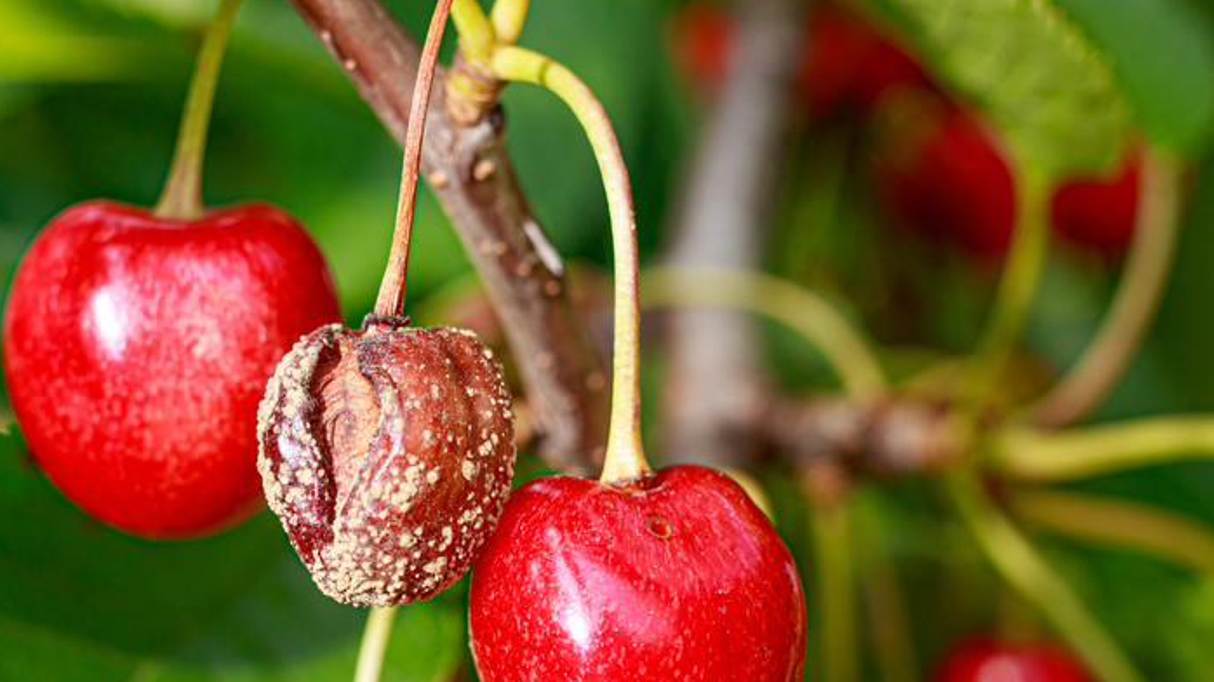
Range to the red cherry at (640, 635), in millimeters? 122 mm
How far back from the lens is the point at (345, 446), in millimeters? 117 mm
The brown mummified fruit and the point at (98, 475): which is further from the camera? the point at (98, 475)
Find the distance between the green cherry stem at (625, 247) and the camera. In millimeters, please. 125 mm
